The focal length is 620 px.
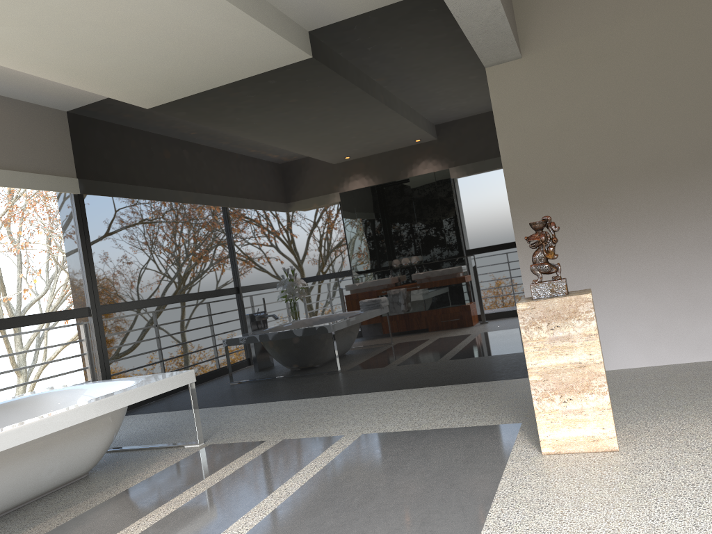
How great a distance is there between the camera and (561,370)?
276 centimetres

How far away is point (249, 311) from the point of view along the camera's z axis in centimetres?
536

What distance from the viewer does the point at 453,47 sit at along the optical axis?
15.3 ft

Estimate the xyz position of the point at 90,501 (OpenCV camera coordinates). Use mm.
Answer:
(-1402, 1269, 3250)

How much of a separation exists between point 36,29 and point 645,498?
4.12 meters

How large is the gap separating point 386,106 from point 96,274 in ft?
10.7

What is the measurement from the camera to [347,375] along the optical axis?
5053 millimetres

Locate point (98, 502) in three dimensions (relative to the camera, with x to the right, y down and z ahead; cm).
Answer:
(-134, 126, 321)

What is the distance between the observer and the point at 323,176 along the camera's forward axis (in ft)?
16.6

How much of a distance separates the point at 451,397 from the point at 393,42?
8.98 ft

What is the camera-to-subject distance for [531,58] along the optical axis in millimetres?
4459

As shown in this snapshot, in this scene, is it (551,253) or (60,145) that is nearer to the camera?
(551,253)

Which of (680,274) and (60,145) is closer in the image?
(680,274)

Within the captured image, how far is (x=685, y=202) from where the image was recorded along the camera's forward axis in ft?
13.6

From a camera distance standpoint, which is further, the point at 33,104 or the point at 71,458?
the point at 33,104

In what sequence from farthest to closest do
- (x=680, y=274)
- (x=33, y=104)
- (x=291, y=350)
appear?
(x=33, y=104) > (x=291, y=350) > (x=680, y=274)

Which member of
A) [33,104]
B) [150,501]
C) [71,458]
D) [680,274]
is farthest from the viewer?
[33,104]

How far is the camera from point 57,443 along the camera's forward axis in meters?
3.35

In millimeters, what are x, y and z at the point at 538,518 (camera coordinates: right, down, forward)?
(637, 898, 2151)

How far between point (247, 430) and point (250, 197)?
1996 mm

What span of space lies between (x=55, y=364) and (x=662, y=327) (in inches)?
251

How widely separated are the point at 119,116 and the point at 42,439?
3.47 meters

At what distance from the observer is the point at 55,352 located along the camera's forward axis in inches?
730
